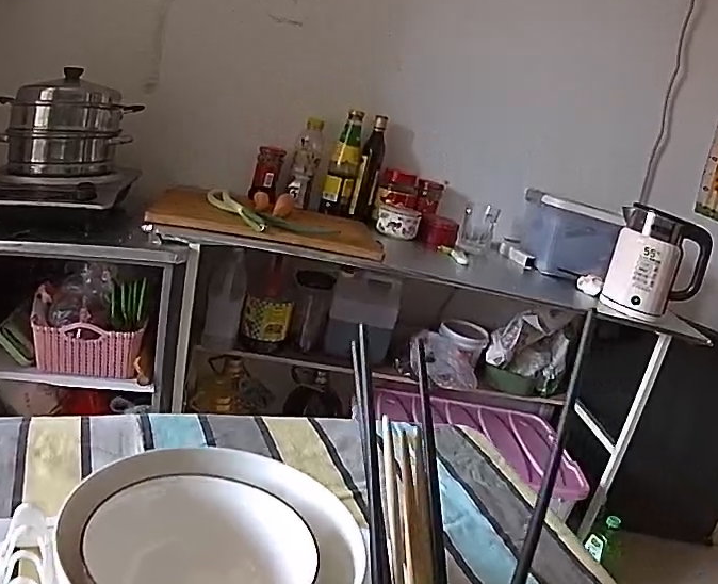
nearer of pixel <621, 384> and pixel <571, 562>: pixel <571, 562>
nearest pick (pixel <421, 531>, pixel <84, 12>): pixel <421, 531>
depth offset pixel <632, 358> relative to pixel <15, 355>: 1.1 feet
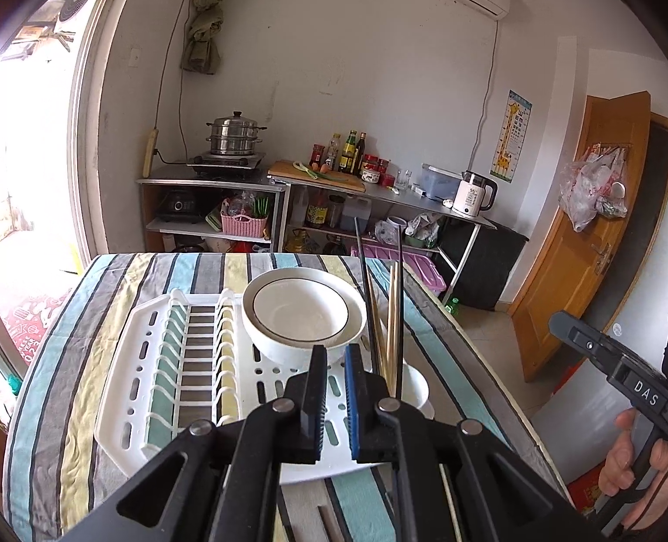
nearer of pixel <315, 137> and pixel <137, 123>: pixel <137, 123>
nearest pick (pixel <141, 245>, pixel <250, 117>): pixel <141, 245>
depth offset pixel <329, 317> relative to pixel <233, 378>: 0.2 feet
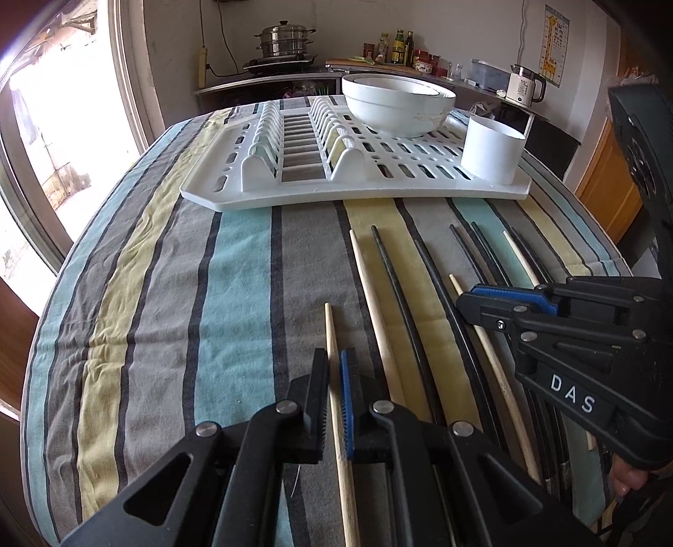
nearer of pixel <213, 165> and pixel <505, 245>: pixel <505, 245>
nearest pick (pixel <194, 343>, pixel <350, 145>): pixel <194, 343>
